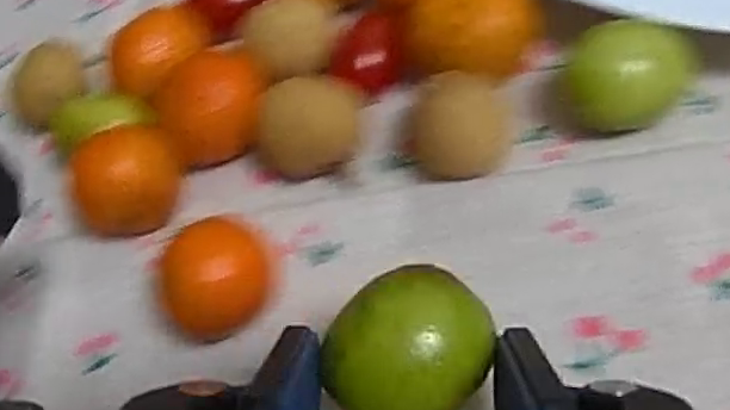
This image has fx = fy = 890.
Pushing the small orange fruit at pixel column 206, row 99 to the green fruit at pixel column 412, row 341 moves it, in depth from the camera, closer
The side of the image the green fruit at pixel column 412, row 341 must move toward to reach the small orange fruit at pixel column 206, row 99 is the left.
The way the green fruit at pixel column 412, row 341 must go, vertically in the frame, to land at the small orange fruit at pixel column 206, row 99 is up.
